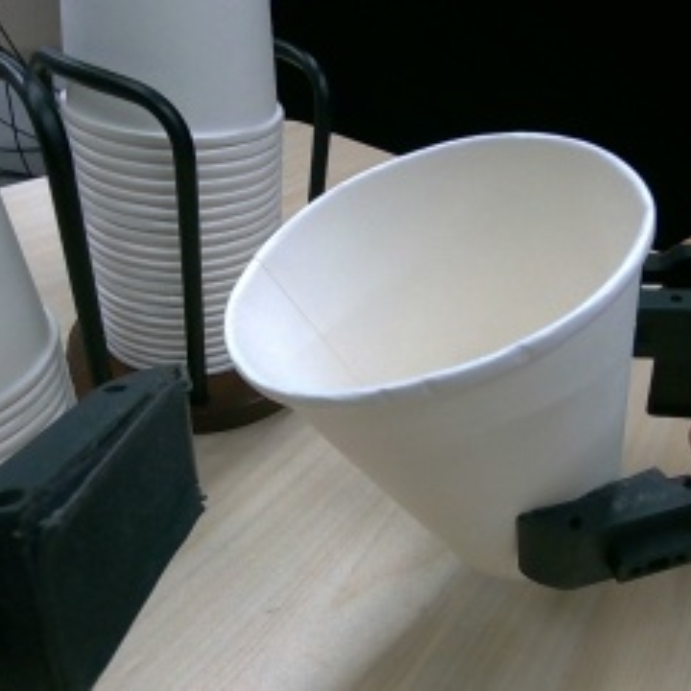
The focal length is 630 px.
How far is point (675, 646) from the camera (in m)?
0.202
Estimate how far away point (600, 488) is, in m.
0.137
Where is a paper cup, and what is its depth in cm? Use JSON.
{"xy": [433, 309], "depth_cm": 16.1}
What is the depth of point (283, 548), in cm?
20.8
